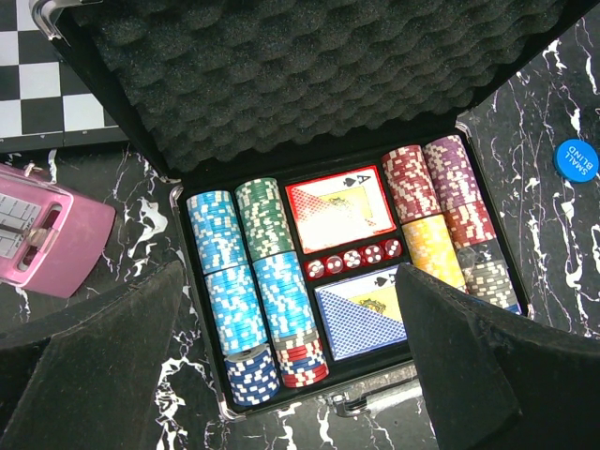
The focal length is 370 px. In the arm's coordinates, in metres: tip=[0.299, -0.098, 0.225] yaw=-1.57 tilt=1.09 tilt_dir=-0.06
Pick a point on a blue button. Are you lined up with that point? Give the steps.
Blue button: pixel (576, 157)
Spot straight below the gripper: (267, 290)
Error right in the picture ≈ 0.343 m
Error up in the picture ≈ 0.152 m
Picture right, in the arm's axes = (cos(yaw), sin(yaw)) = (cos(-1.57), sin(-1.57)) = (0.001, -1.000)
Picture up, in the arm's axes = (-sin(yaw), cos(yaw)) = (1.000, 0.001)
Move = error right × picture right + error up × picture up = 0.343 × (0.001, -1.000) + 0.152 × (1.000, 0.001) = (0.152, -0.343) m
New position = tip + move = (0.299, -0.098) + (0.152, -0.343) = (0.451, -0.441) m
Distance to move = √(0.152² + (-0.343)²) = 0.375 m
Lined up (within 0.02 m)? 0.375 ≥ 0.02, so no
